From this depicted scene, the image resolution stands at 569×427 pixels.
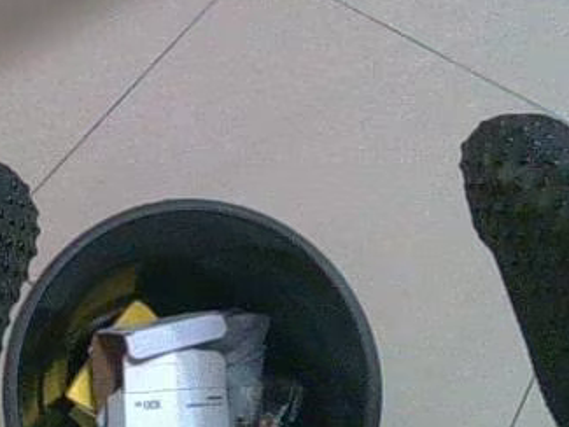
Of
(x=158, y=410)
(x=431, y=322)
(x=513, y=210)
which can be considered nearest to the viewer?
(x=513, y=210)

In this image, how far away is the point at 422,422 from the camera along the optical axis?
73.1 cm

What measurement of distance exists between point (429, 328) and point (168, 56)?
435mm

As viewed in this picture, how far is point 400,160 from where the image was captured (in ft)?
2.804

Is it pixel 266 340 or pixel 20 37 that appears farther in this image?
pixel 20 37

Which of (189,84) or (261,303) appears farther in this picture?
(189,84)

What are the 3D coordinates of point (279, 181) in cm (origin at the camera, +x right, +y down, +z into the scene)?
(-0.7, -3.8, 82.0)

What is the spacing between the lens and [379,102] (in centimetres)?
88.4

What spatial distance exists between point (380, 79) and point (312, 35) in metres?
0.104

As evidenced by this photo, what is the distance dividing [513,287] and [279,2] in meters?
0.877

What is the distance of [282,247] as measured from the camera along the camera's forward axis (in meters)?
0.539

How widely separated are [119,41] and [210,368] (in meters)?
0.461

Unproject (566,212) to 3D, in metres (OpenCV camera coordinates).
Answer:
(0.031, 0.000, 0.083)

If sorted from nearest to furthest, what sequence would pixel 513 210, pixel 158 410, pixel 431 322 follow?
pixel 513 210, pixel 158 410, pixel 431 322

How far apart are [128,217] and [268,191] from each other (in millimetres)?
308

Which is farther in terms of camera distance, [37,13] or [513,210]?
[37,13]

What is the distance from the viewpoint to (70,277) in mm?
526

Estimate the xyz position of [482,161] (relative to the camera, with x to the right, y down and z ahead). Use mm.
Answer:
(26, -7, 99)

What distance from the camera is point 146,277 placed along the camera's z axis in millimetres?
611

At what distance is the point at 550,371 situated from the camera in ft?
0.281

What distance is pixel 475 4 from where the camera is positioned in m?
0.967

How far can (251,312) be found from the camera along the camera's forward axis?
24.73 inches

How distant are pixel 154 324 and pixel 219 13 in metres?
0.483
